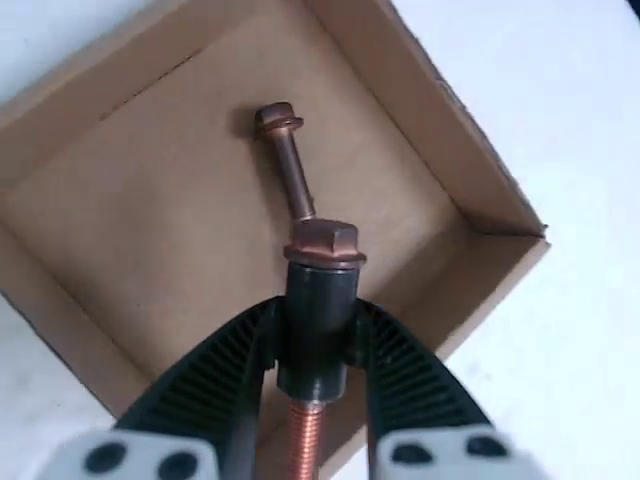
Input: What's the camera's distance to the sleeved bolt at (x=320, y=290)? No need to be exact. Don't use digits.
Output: Twelve centimetres
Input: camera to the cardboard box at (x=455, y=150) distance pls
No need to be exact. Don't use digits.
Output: Twenty centimetres
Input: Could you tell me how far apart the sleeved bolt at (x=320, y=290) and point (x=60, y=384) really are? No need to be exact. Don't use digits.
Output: Twelve centimetres
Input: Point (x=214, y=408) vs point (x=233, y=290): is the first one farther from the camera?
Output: No
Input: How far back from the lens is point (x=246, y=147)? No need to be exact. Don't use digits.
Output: Twenty centimetres
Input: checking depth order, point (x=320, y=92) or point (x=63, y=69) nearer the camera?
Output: Point (x=63, y=69)
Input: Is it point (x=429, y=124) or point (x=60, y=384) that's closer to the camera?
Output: Point (x=60, y=384)
